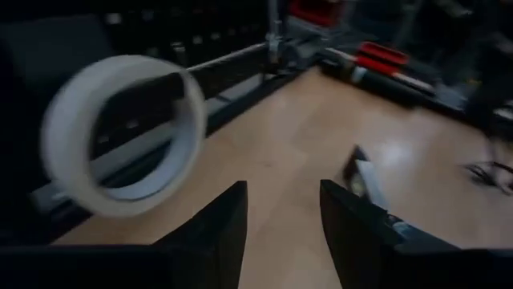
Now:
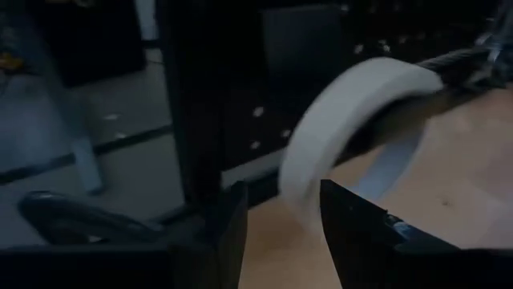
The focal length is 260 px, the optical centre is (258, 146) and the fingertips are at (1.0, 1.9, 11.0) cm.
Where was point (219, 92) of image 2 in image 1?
out of view
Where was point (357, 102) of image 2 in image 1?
[85, 95]
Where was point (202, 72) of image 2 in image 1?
out of view
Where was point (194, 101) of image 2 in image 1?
out of view
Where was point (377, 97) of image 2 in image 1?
[108, 86]
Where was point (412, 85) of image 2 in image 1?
[145, 73]
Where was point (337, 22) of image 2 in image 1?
[101, 31]
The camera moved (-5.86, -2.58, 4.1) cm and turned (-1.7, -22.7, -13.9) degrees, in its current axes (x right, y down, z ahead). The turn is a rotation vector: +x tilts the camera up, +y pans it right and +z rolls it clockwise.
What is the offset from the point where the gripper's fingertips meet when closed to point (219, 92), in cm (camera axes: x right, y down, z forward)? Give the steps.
Match in image 1: out of view, so can't triangulate
Estimated depth ~ 15.4 cm
Right of the camera = (x - centre x) * depth / focal length = (219 - 258) * 15.4 / 260 = -2.3 cm
Down from the camera = (y - centre y) * depth / focal length = (92 - 146) * 15.4 / 260 = -3.2 cm
Offset = (right, down, depth) - fingertips = (-2.3, -3.2, 15.4) - (1.0, 1.9, 11.0) = (-3.3, -5.1, 4.4) cm
Between the fingers? no
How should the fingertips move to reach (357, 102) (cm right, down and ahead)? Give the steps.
Match in image 1: (85, 95)
Lens distortion: small
Corrected for the turn = (85, 95) rotated by (1.7, 22.7, 13.9) degrees = (221, 72)
Parallax in x = 221 - 357 = -136 px
Pixels from centre = 221 - 258 = -37 px
Depth = (focal length * move right - pixels from centre * move ahead) / parallax = (260 * (-5.86) - (-37) * 4.1) / (-136) = (-1523.6 - (-151.7)) / (-136) = -1371.9 / (-136) = 10.1 cm
Right of the camera = (x - centre x) * depth / focal length = (357 - 258) * 10.1 / 260 = 3.8 cm
Down from the camera = (y - centre y) * depth / focal length = (102 - 146) * 10.1 / 260 = -1.7 cm
Offset = (right, down, depth) - fingertips = (3.8, -1.7, 10.1) - (1.0, 1.9, 11.0) = (2.8, -3.6, -0.9) cm
Between the fingers? no
